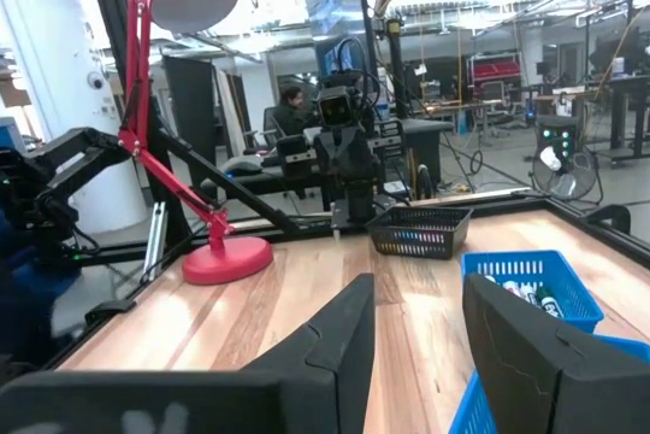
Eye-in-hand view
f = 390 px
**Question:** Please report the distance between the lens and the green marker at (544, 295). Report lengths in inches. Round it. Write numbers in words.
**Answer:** Seventeen inches.

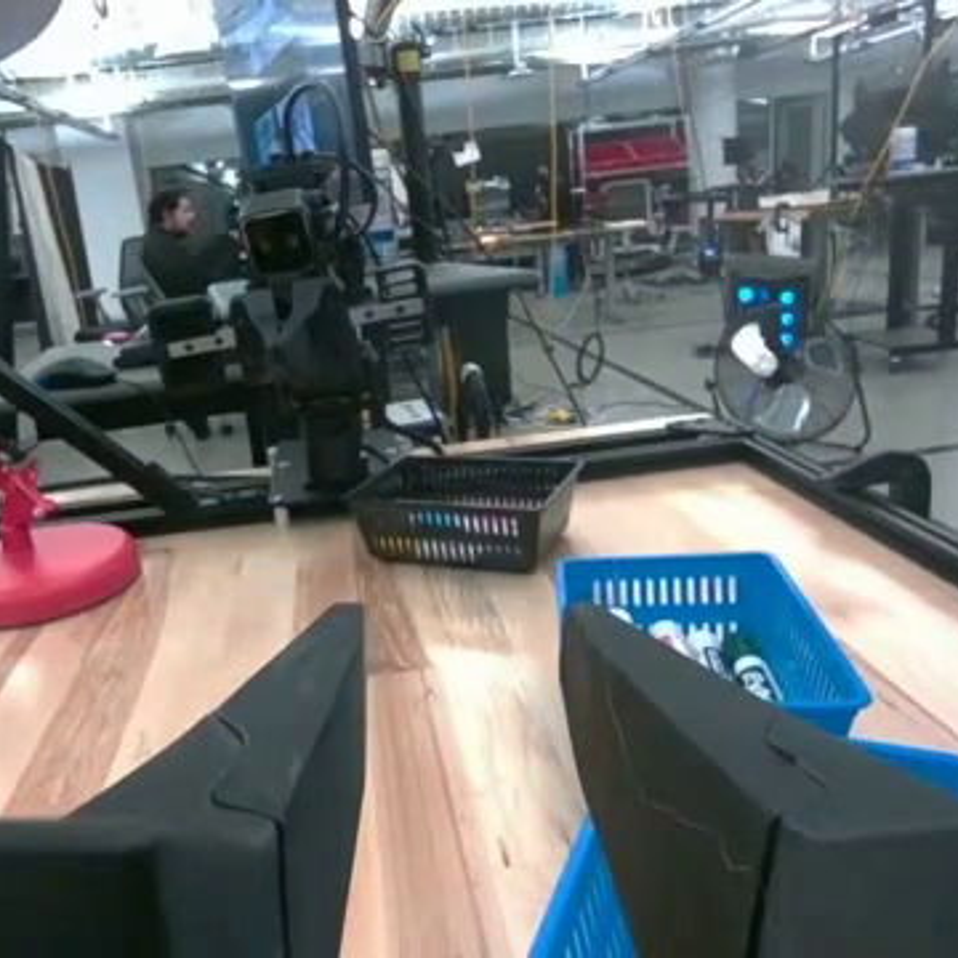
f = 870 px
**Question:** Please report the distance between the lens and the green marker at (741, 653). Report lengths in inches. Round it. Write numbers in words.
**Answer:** Seventeen inches.

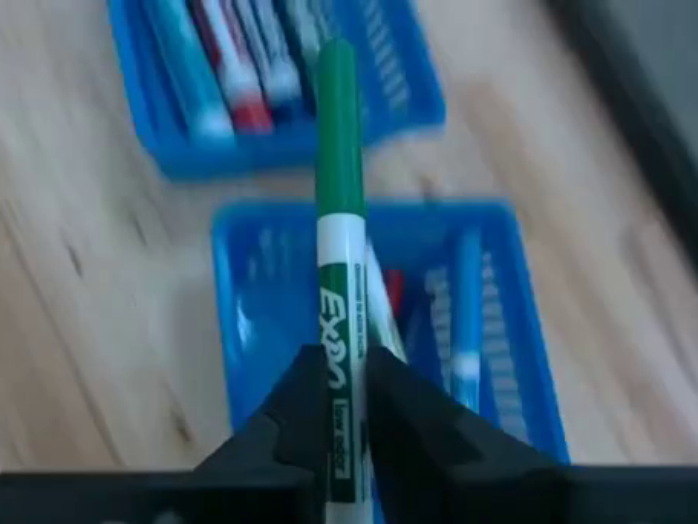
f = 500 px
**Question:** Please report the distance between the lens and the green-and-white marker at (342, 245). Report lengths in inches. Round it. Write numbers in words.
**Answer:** Four inches.

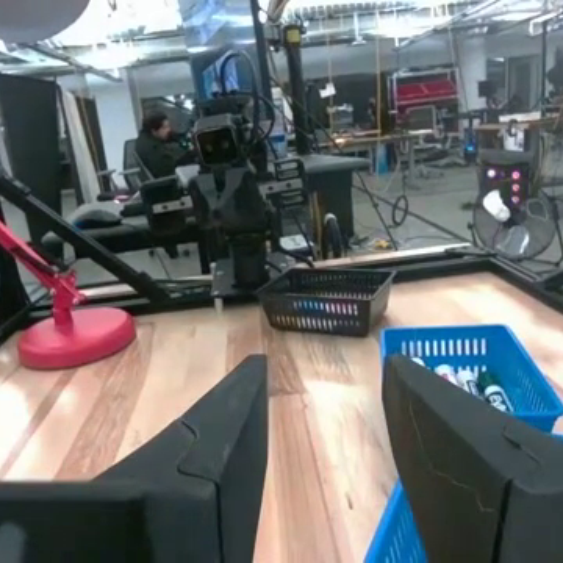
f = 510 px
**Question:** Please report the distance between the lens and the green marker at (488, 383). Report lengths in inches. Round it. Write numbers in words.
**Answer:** Seventeen inches.

